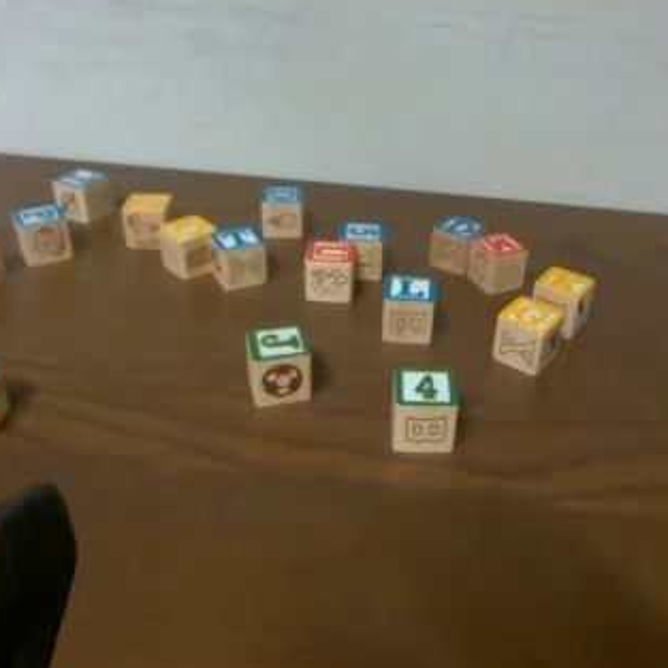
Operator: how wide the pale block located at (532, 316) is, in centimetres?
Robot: 3.7 centimetres.
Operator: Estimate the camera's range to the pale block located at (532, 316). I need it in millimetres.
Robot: 397 millimetres.
